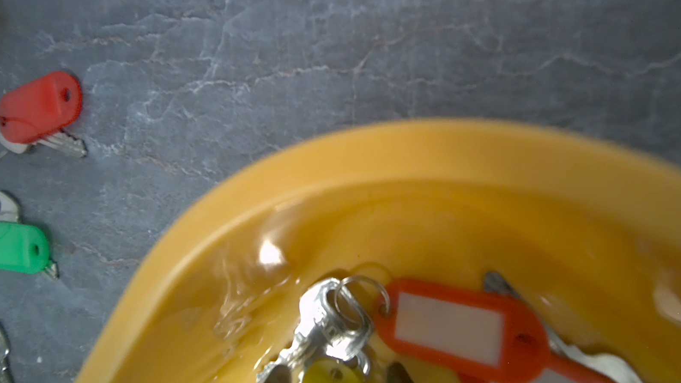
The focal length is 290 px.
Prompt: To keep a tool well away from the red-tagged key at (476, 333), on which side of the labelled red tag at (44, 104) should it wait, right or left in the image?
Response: left

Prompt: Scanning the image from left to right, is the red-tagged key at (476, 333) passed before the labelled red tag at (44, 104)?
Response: no

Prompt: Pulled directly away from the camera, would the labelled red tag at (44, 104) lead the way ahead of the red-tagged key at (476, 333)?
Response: yes

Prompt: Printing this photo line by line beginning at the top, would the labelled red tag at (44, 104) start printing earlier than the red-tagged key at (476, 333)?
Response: yes

